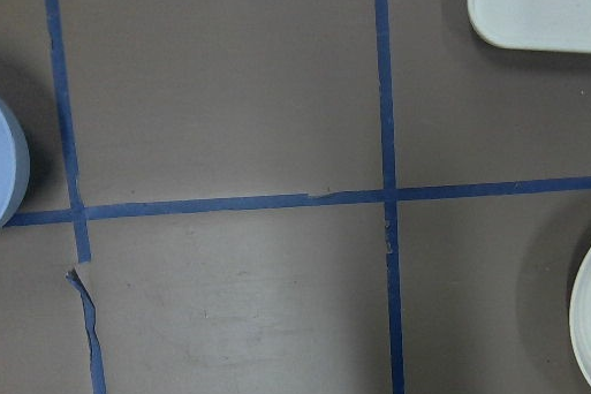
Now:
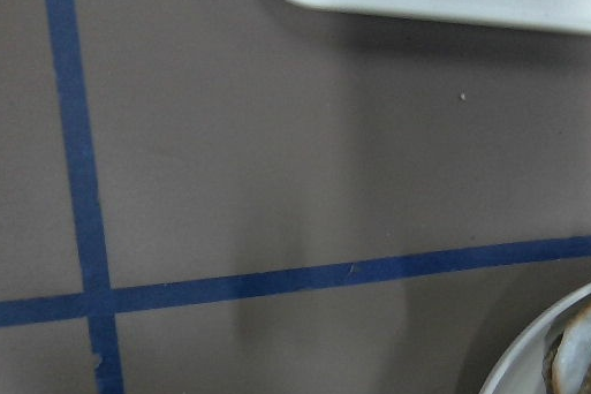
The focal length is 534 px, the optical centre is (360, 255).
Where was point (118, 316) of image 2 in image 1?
[398, 202]
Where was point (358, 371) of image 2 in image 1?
[517, 242]
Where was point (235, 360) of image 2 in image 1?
[453, 230]
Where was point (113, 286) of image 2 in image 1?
[397, 187]
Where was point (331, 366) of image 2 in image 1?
[502, 238]
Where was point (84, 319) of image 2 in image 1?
[383, 202]
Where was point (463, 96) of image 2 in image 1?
[582, 92]
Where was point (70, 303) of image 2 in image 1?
[378, 194]
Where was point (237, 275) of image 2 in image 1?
[457, 185]
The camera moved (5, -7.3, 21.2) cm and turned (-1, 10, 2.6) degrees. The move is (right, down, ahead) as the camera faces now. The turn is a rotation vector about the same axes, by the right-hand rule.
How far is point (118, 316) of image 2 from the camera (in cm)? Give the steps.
Same point in image 1: (398, 202)
Lens distortion: small
With the camera's turn undone = (398, 202) rotated by (1, -10, -2.6) degrees = (302, 193)
Shift in x = 302 - 118 = 184 px
Pixels from centre = 302 - 360 = -58 px
Depth = (focal length * move right - pixels from centre * move ahead) / shift = (534 * 5 - (-58) * 21.2) / 184 = (2670 - (-1229.6)) / 184 = 3899.6 / 184 = 21.2 cm
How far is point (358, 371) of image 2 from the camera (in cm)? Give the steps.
Same point in image 1: (517, 242)
Lens distortion: small
With the camera's turn undone = (517, 242) rotated by (1, -10, -2.6) degrees = (419, 228)
Shift in y = 228 - 371 = -143 px
Pixels from centre = 228 - 255 = -27 px
Depth = (focal length * move down - pixels from centre * move ahead) / shift = (534 * (-7.3) - (-27) * 21.2) / (-143) = (-3898.2 - (-572.4)) / (-143) = -3325.8 / (-143) = 23.3 cm
